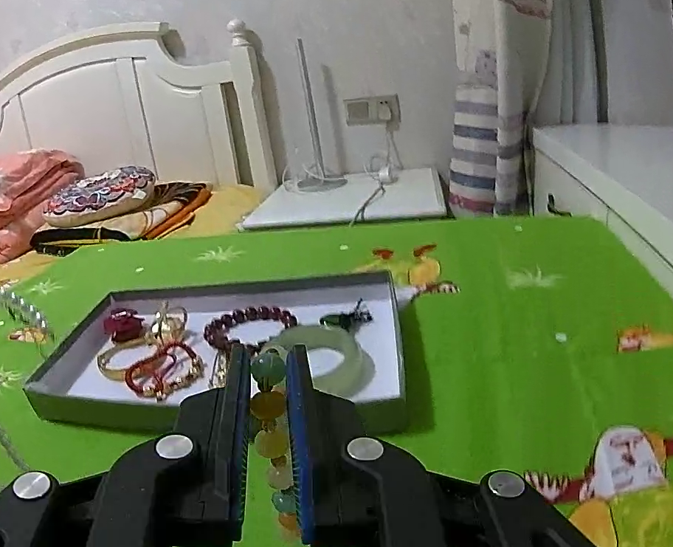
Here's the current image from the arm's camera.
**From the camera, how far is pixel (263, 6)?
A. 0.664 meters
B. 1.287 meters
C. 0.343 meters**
B

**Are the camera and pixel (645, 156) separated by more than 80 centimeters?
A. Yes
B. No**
B

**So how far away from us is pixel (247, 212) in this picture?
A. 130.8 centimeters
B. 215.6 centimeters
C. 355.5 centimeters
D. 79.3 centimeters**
A

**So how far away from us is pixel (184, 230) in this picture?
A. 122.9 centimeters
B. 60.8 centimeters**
A

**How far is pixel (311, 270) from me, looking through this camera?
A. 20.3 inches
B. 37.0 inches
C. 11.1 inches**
A

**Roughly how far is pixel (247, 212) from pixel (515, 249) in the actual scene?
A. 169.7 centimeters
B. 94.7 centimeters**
B

